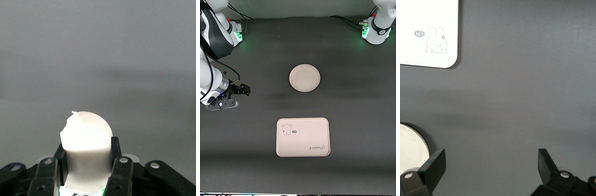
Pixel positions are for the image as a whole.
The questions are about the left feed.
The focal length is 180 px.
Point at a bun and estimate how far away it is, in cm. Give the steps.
Position in the image: (87, 133)
Edge pixels: (66, 152), (110, 152)
Apparent size = 110 − 66 = 44 px
Physical size ≈ 3.3 cm
Depth = focal length × physical size ÷ apparent size = 180 × 3.3 ÷ 44 = 13.5 cm
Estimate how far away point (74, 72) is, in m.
0.536
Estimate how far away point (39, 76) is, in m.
0.536
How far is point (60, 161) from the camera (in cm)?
12.4
